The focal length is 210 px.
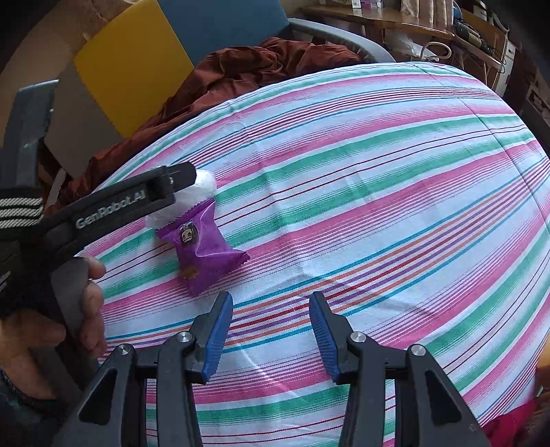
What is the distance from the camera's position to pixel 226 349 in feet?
0.463

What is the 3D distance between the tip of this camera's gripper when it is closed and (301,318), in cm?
2.8

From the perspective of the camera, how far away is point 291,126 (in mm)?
205

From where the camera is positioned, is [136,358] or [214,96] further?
[214,96]

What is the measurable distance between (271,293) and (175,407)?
11.1 cm

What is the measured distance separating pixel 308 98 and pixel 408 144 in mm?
130

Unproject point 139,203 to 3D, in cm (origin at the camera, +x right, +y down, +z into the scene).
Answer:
(-6.6, -1.9, 9.2)

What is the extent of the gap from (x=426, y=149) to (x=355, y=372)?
21.1cm

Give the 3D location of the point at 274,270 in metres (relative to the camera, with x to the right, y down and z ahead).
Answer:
(0.003, 0.022, 0.155)

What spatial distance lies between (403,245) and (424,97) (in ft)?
0.759

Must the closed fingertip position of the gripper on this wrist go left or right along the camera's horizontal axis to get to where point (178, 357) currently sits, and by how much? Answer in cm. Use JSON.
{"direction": "left", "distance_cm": 3.4}

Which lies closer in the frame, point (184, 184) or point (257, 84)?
point (184, 184)

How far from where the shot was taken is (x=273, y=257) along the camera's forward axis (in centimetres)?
15.9

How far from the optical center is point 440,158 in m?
0.150

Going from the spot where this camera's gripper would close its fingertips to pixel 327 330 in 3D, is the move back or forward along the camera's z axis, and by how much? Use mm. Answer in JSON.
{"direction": "back", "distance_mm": 43}

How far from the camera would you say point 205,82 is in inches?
12.28

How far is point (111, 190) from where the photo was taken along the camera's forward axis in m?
0.079

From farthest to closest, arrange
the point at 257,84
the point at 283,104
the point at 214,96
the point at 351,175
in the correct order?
the point at 257,84
the point at 214,96
the point at 283,104
the point at 351,175

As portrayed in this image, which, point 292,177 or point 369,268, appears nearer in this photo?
point 369,268

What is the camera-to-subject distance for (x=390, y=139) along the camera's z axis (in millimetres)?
171

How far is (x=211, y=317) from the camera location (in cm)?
9.1

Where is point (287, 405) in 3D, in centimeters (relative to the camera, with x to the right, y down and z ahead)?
(1.2, 11.6, 11.5)

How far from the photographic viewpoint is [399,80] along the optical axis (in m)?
0.201

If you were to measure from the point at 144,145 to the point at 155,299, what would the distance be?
25.2cm

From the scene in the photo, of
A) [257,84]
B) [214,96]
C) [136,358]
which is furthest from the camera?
[257,84]

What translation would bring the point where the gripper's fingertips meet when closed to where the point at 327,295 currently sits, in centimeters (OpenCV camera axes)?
(3.8, 0.2, 1.1)

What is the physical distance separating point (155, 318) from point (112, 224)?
11.7 centimetres
